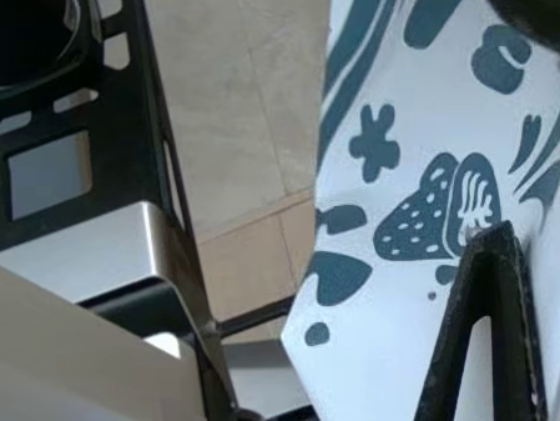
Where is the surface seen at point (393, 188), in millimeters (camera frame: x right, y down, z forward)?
(20, -4, 141)

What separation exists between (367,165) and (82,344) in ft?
0.825

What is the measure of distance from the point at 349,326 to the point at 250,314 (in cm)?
80.3

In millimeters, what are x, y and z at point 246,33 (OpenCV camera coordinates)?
(-50, -305, 1469)

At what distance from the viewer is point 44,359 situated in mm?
340

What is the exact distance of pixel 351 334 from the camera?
12.1 cm

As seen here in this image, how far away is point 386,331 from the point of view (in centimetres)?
11.8

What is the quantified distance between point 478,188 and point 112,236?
39.9cm

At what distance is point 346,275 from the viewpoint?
0.425 ft

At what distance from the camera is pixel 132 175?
0.531m

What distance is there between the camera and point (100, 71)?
0.586 metres

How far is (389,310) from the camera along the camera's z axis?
12.0 centimetres

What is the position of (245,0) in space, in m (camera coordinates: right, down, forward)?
(-0.053, -0.370, 1.507)

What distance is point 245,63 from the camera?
56.70 inches

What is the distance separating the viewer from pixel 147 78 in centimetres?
57.3
